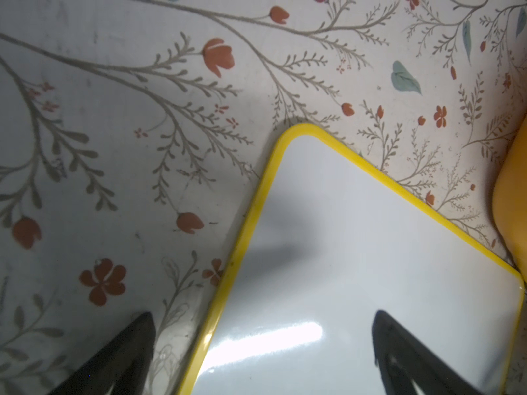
am i left of the whiteboard at [344, 250]
Yes or no? Answer: yes
would 8 centimeters of forward travel leave the gripper short of the whiteboard at [344, 250]
Yes or no? Answer: no
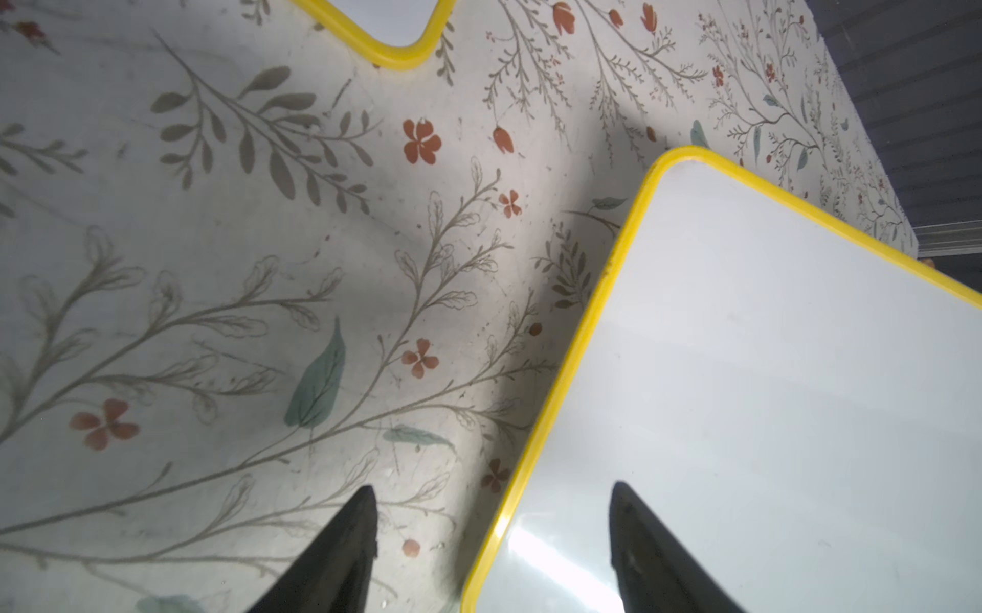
am i left of the whiteboard at [775, 381]
Yes or no? Answer: yes
would 3 centimeters of forward travel leave the gripper short of the whiteboard at [775, 381]
Yes or no? Answer: yes
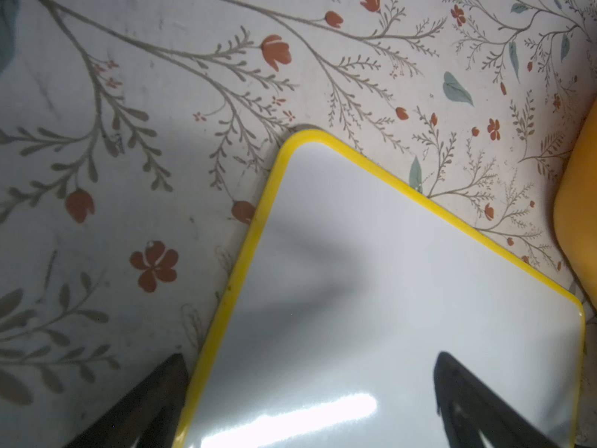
am i left of the whiteboard at [367, 283]
Yes or no? Answer: yes
would 8 centimeters of forward travel leave the gripper short of the whiteboard at [367, 283]
Yes or no? Answer: no
